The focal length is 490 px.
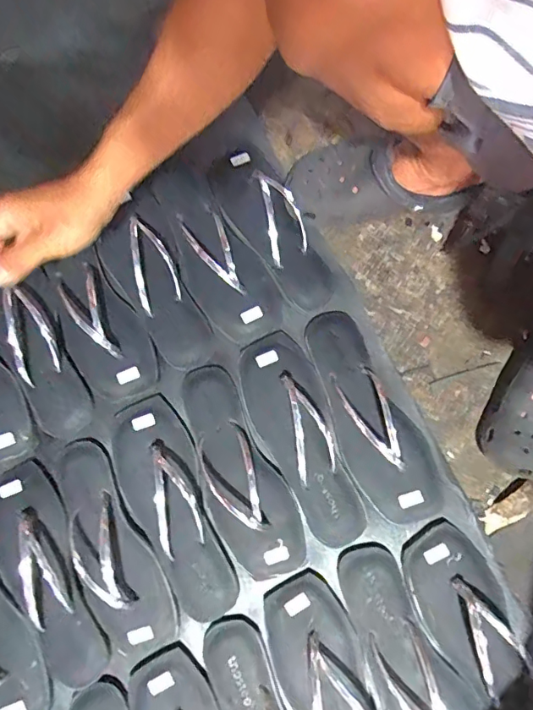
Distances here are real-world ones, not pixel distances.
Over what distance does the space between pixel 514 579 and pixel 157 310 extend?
50.1cm

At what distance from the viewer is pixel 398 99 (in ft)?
1.17

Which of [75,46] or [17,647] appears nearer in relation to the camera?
[17,647]

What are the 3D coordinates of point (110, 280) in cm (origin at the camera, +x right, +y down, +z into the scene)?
(-18.6, -8.9, 58.7)

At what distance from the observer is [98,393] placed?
57.8cm

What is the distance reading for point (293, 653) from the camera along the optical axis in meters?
0.51

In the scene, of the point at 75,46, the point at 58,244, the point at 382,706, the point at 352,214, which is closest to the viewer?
the point at 58,244

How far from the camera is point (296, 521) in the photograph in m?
0.54

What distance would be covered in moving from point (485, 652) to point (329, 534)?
0.592 feet

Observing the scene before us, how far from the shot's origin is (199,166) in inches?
24.53

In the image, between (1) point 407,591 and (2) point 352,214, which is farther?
(2) point 352,214

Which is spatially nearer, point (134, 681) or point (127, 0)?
point (134, 681)

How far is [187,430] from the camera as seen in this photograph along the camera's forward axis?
565 mm

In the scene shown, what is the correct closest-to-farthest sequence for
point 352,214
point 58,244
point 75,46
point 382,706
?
1. point 58,244
2. point 382,706
3. point 352,214
4. point 75,46

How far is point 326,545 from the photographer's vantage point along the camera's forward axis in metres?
0.54

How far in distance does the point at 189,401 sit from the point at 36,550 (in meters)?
0.22

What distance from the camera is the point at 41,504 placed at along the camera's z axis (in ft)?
1.80

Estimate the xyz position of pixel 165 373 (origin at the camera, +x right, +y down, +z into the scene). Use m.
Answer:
(-0.119, 0.021, 0.578)

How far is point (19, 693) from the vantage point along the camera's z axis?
506 mm

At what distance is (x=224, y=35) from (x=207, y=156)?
214 millimetres

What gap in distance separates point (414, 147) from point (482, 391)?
296 millimetres

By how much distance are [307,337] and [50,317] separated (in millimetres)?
304

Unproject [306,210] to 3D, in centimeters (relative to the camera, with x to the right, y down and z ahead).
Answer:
(4.9, -17.9, 60.5)
